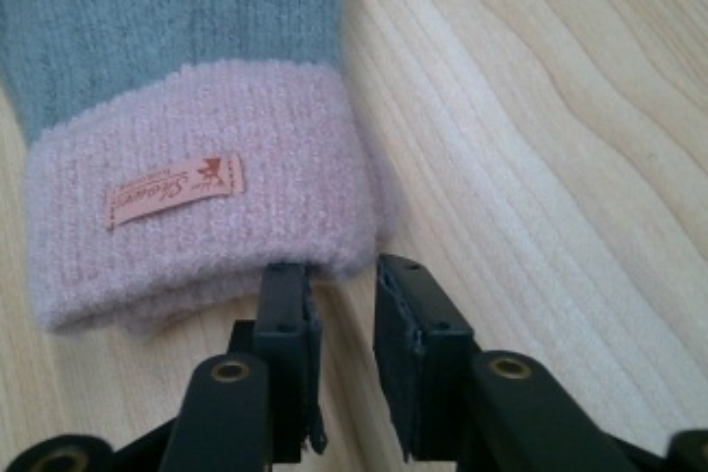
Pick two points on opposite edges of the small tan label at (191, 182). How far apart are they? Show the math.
True span ≈ 3.4 cm
Edge pixels: (108, 206), (240, 168)
Apparent span = sqrt((240 - 108)^2 + (206 - 168)^2) = 137 px
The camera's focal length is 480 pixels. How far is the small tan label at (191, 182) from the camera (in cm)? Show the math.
Depth = focal length * true span / apparent span = 480 * 3.4 / 137 = 11.9 cm
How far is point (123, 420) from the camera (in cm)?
12.5
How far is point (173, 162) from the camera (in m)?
0.117
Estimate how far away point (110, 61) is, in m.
0.140
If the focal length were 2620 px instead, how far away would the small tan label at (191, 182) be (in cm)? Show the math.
Depth = focal length * true span / apparent span = 2620 * 3.4 / 137 = 65.0 cm
